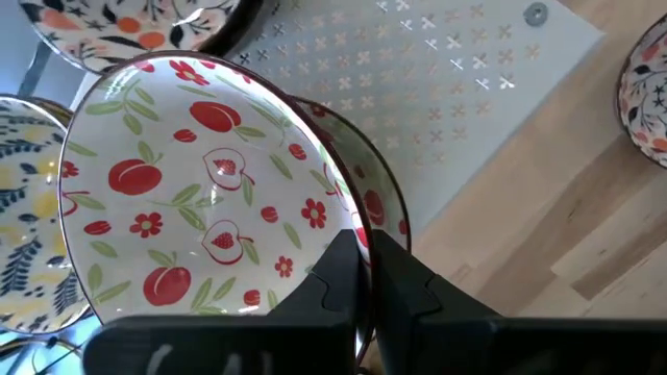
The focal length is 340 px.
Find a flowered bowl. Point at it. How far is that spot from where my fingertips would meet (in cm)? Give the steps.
Where the fingertips would meet: pixel (367, 249), depth ≈ 11.0 cm
Flowered bowl: pixel (43, 300), depth ≈ 18.3 cm
Ahead = object depth - fingertip depth = 18.3 - 11.0 = 7.3 cm
Right of the fingertips ≈ -17.0 cm
Down from the fingertips ≈ 4.1 cm
Straight-line distance = √(ahead² + right² + down²) = √(7.3² + (-17.0)² + 4.1²) = 18.9 cm
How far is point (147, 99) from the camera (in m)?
0.123
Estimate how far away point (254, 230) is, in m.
0.149
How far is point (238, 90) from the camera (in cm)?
11.0
